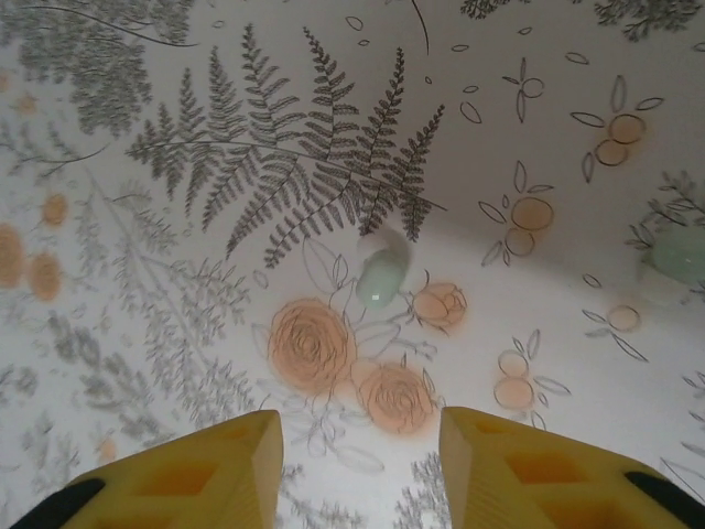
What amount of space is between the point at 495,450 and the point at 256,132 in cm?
16.0

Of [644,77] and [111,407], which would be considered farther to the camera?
[111,407]

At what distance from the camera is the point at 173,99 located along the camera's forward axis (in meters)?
0.204

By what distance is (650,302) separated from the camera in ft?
0.429

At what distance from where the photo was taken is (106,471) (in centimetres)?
6.6

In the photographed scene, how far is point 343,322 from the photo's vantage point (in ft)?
0.564

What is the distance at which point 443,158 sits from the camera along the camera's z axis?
15.5cm

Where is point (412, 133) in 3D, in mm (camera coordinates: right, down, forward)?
(21, -48, 159)

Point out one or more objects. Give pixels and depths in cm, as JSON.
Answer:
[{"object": "floral desk", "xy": [143, 287], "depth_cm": 21.5}]

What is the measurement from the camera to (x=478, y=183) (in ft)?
0.493

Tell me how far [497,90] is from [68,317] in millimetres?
246

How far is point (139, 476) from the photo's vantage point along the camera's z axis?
0.064m

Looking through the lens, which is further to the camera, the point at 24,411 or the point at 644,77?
the point at 24,411

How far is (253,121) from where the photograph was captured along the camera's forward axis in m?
0.187

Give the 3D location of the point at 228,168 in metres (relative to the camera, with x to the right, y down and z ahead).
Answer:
(-0.057, -0.043, 0.193)

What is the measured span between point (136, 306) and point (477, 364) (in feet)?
0.554

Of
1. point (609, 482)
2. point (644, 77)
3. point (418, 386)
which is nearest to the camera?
point (609, 482)

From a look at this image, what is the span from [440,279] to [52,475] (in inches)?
10.04
